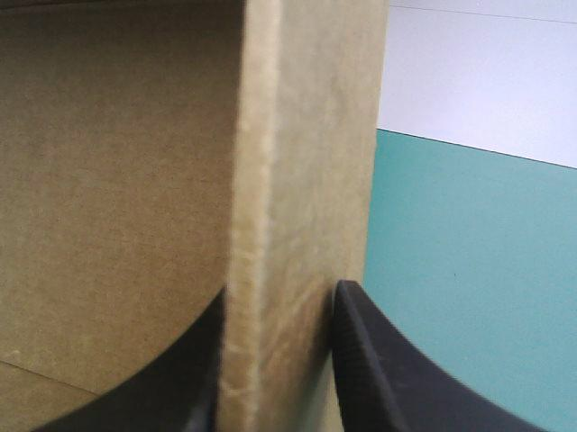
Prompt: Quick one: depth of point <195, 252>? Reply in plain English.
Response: Point <195, 252> appears at a camera distance of 18.8cm.

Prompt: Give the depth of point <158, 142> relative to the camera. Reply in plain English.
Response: The depth of point <158, 142> is 19.0cm.

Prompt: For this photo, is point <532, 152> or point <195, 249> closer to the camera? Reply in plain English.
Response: For point <532, 152> versus point <195, 249>, closer to the camera is point <195, 249>.

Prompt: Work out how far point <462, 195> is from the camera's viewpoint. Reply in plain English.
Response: Relative to the camera, point <462, 195> sits at a depth of 61.7cm.

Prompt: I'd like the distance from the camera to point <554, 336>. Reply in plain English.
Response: The z-distance from the camera to point <554, 336> is 48.8cm.

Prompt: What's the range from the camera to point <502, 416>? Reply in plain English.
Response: Along the camera's viewing axis, point <502, 416> is 6.4cm out.

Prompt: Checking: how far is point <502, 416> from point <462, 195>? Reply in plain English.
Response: distance from point <502, 416> to point <462, 195> is roughly 59.3cm

